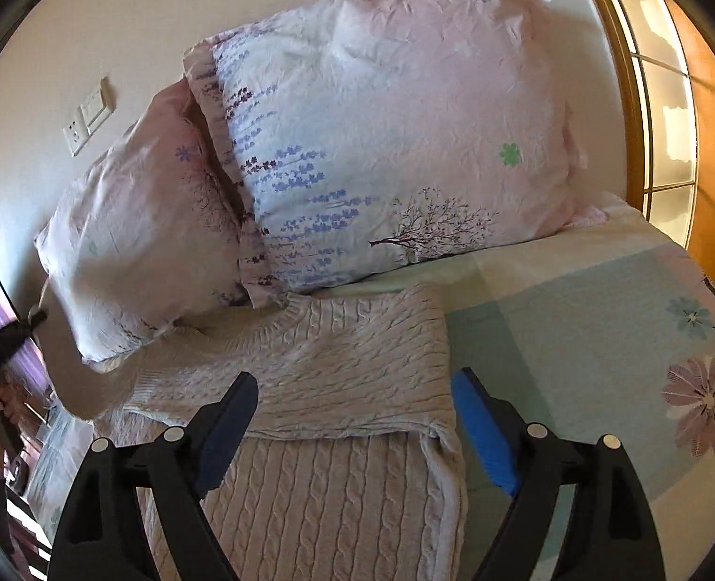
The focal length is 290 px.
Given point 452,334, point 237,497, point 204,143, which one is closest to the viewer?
point 237,497

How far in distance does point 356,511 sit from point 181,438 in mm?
140

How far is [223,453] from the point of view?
0.245ft

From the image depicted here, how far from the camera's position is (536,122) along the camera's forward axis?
0.247 metres

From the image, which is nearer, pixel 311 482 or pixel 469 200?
pixel 311 482

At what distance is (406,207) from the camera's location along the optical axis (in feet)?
1.025

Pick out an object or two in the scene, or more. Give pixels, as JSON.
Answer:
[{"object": "cream cable-knit sweater", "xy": [310, 367]}]

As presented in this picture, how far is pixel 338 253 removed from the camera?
351 mm

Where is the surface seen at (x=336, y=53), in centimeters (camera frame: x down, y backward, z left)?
(-26.0, -23.6, 2.2)

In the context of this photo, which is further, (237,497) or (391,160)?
(391,160)

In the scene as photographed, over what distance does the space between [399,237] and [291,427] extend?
0.237 meters

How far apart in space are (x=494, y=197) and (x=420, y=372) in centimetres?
22.6

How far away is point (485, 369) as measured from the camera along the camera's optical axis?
0.212m

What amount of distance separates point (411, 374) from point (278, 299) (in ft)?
0.716

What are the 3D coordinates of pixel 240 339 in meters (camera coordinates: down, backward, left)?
(0.058, -0.321, 0.140)

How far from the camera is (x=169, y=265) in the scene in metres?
0.346

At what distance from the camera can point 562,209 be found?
29.6 cm

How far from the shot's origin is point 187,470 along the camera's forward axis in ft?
0.192
